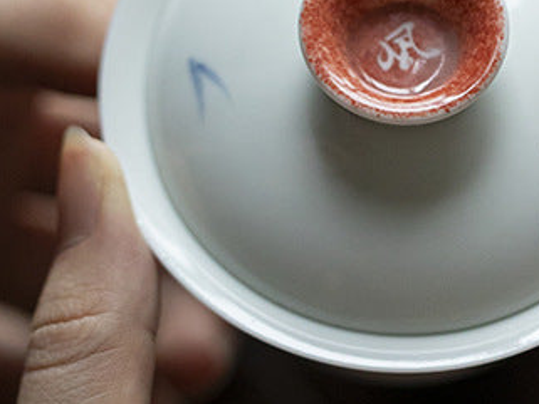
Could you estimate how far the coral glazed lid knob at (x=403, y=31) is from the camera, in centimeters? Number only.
26.5
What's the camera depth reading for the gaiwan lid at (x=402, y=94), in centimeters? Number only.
26.2
